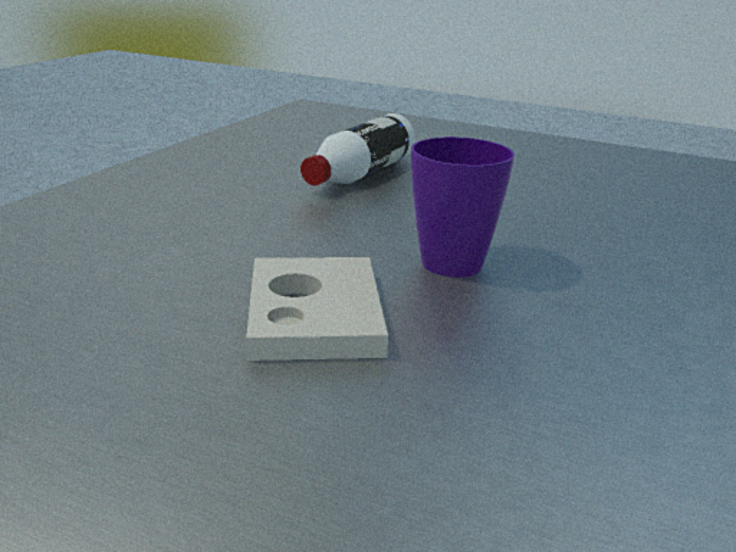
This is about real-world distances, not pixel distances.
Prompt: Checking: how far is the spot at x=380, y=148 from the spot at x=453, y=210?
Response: About 26.4 centimetres

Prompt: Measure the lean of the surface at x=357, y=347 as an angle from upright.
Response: About 0 deg

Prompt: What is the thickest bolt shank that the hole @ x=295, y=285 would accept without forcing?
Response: About 3.9 centimetres

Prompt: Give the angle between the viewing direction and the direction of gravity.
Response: About 64 deg

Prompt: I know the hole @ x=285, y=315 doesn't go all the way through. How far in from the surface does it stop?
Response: About 0.8 centimetres

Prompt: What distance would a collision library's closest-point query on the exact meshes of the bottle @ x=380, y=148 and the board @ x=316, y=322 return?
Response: About 18.2 centimetres

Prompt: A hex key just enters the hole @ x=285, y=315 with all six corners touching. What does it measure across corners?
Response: About 2.5 centimetres

